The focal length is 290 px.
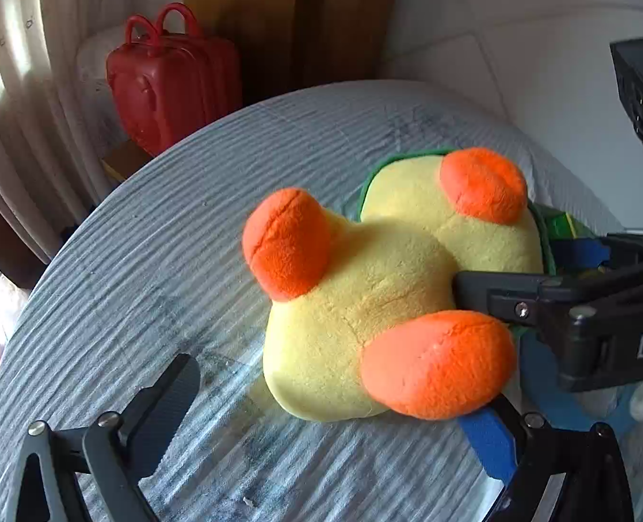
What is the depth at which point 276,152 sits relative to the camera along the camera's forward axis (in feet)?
0.922

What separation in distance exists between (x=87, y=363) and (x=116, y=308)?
0.158 feet

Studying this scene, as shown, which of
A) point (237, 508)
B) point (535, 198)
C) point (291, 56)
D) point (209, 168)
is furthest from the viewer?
point (291, 56)

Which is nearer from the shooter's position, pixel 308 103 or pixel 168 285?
pixel 168 285

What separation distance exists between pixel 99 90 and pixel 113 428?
1151 mm

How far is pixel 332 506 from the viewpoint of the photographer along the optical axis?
5.10 inches

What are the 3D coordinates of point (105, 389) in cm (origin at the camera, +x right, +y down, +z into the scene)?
(-14.5, 8.4, 14.4)

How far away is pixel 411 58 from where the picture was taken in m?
0.432

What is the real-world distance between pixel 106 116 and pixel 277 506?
1.271 metres

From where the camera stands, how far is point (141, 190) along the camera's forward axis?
0.236 meters

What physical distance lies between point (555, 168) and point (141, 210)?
631mm

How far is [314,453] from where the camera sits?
0.484 feet

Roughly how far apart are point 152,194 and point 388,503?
1.010 ft

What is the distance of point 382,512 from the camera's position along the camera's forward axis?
0.426 ft

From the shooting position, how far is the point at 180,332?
0.575 ft

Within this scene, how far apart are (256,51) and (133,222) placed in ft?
1.358

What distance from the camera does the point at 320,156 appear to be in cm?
28.6

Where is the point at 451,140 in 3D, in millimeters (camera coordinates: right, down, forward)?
(178, -165, 351)

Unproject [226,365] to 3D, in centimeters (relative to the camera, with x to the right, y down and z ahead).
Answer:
(-6.0, 6.5, 16.9)

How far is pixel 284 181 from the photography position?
0.855 feet

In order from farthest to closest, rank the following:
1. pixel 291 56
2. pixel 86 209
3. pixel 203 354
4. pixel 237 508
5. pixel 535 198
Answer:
pixel 86 209, pixel 291 56, pixel 535 198, pixel 203 354, pixel 237 508

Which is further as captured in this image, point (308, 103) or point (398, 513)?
point (308, 103)

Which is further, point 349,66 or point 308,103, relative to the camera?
point 349,66
